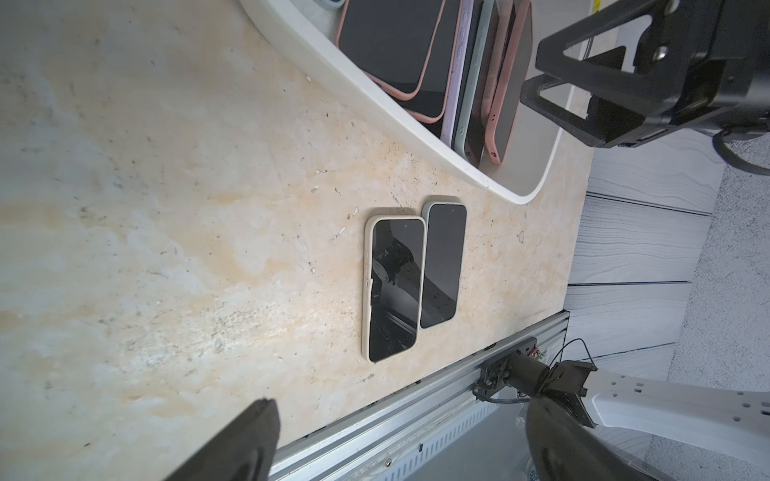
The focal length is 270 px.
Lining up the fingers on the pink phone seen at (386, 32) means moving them 0.005 m to the left and 0.139 m up.
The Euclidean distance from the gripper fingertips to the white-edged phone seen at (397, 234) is 0.194 m.
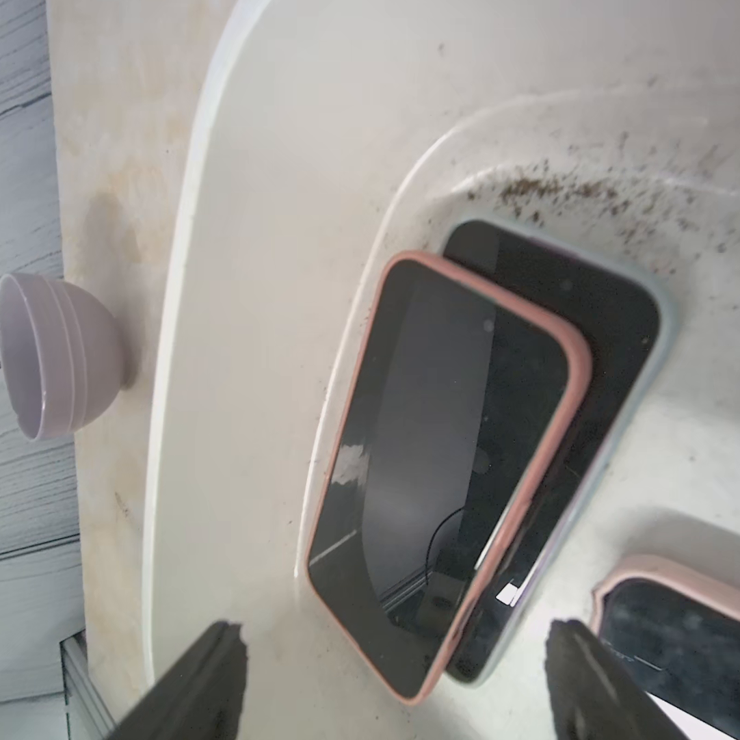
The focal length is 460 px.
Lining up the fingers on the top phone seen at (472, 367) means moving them 0.022 m to the right and 0.021 m up.
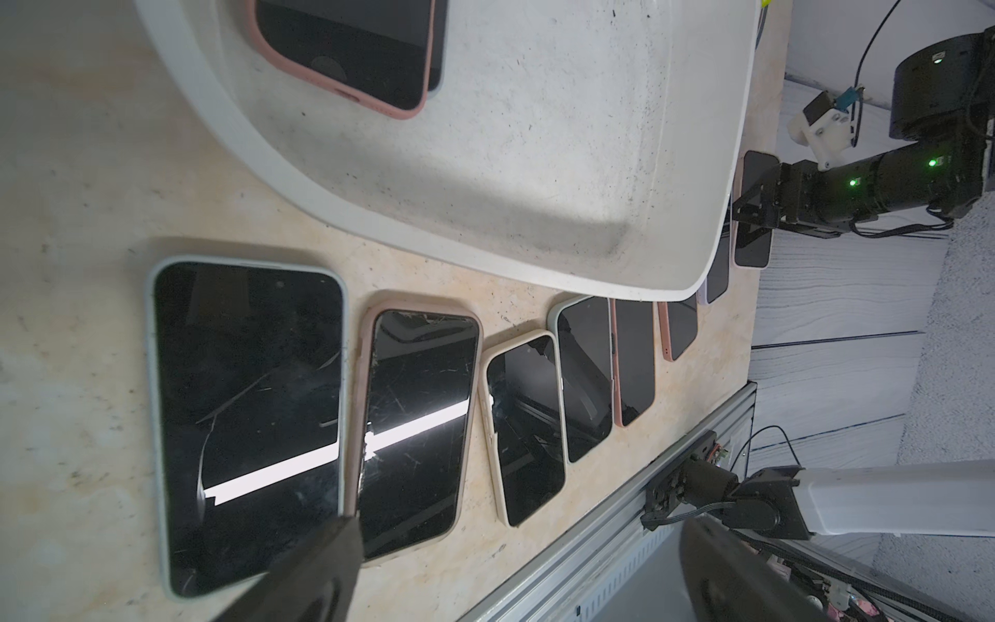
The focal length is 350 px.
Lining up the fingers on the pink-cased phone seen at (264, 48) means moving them 0.100 m to the left and 0.119 m up.
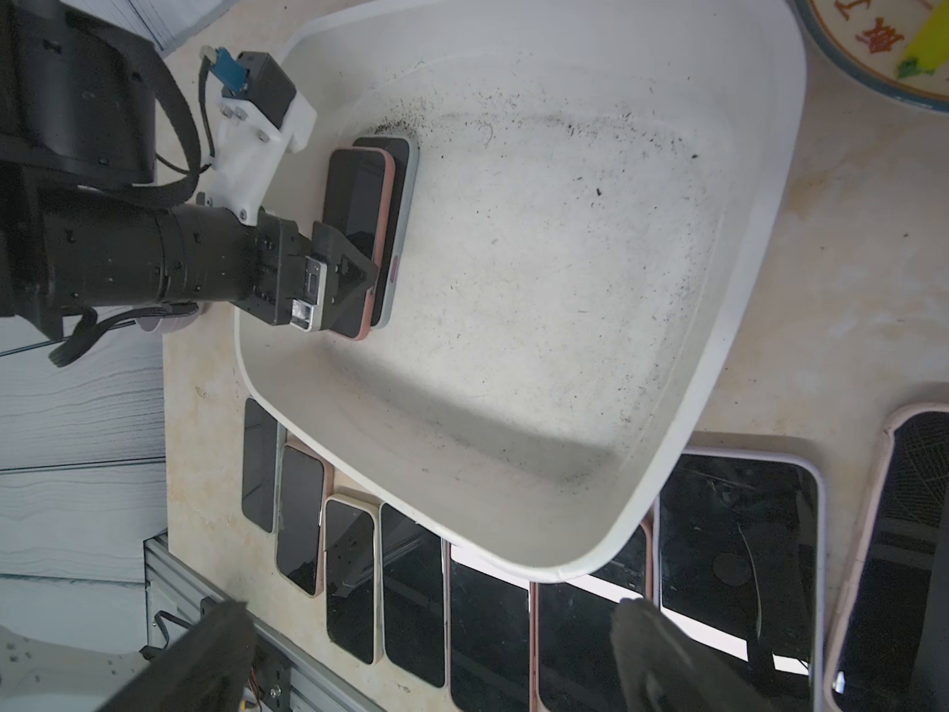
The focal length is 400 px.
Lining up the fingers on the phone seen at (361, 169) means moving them 0.067 m to the left and 0.081 m up.
